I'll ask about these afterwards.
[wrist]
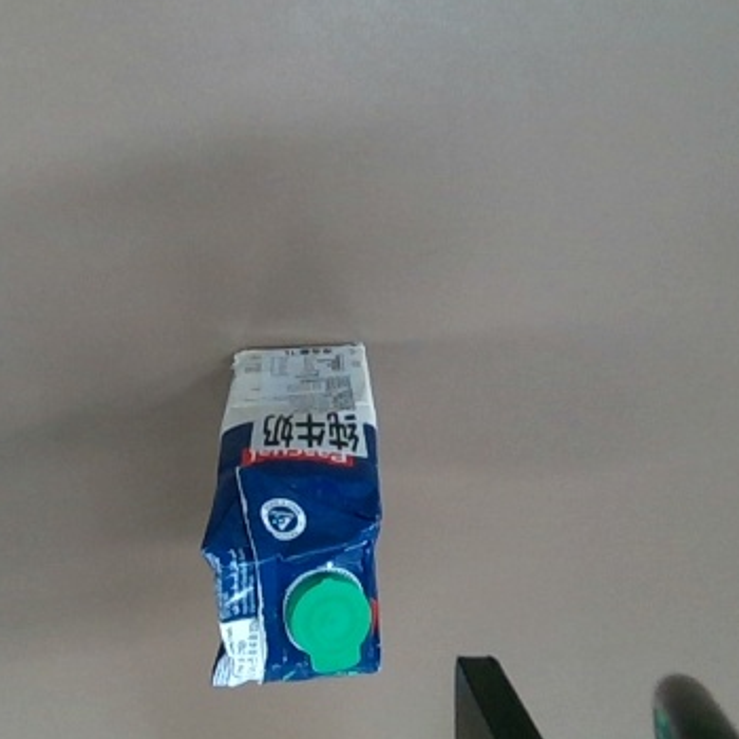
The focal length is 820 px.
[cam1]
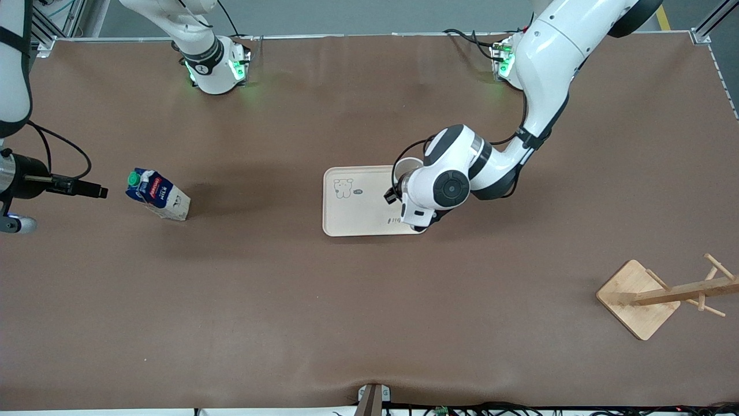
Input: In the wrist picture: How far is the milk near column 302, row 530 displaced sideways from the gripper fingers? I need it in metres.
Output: right 0.025m
